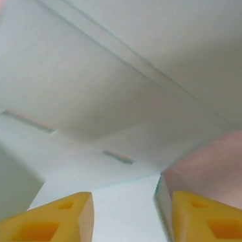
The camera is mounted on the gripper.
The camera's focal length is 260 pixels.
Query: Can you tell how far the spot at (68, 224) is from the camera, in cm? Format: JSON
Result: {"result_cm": 6.9}
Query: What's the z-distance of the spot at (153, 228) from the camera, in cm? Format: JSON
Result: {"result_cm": 15.7}
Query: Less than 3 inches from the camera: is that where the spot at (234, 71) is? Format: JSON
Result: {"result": false}
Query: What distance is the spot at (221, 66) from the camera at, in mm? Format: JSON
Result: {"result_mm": 114}
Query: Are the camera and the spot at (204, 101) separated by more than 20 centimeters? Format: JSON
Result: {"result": false}
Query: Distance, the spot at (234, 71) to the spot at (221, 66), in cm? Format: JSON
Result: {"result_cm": 0.6}
